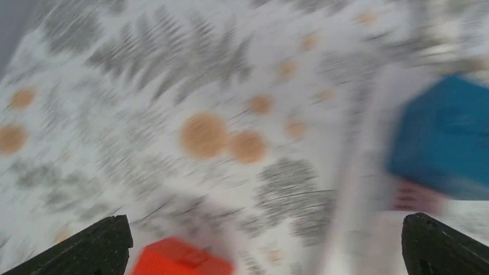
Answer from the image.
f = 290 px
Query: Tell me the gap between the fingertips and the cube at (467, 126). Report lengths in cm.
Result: about 13.9 cm
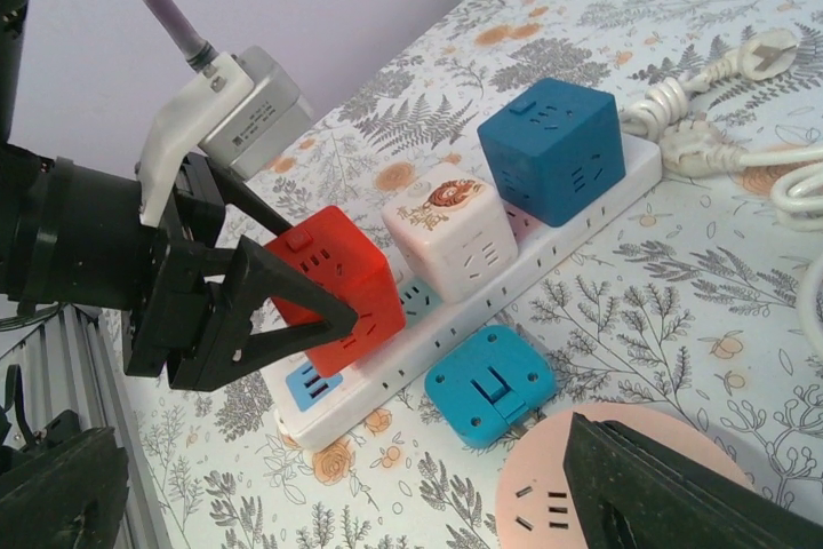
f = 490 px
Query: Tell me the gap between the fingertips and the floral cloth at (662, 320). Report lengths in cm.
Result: about 24.8 cm
